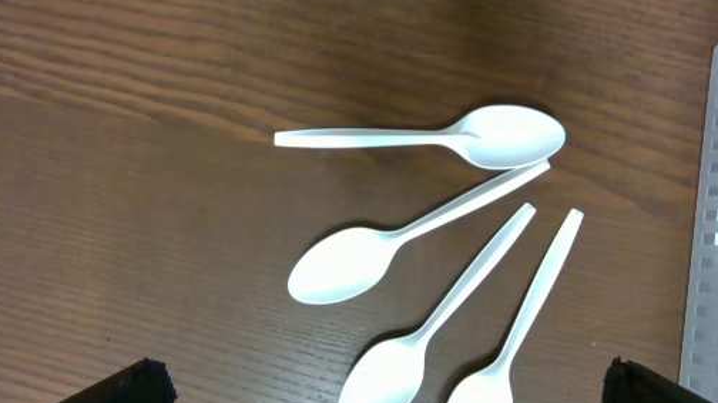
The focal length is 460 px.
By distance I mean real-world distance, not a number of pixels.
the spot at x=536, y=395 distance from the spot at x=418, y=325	0.08 m
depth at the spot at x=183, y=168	0.29 m
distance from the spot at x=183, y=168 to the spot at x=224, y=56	0.07 m
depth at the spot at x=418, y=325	0.27 m
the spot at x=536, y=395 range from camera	0.26 m
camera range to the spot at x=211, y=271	0.28 m
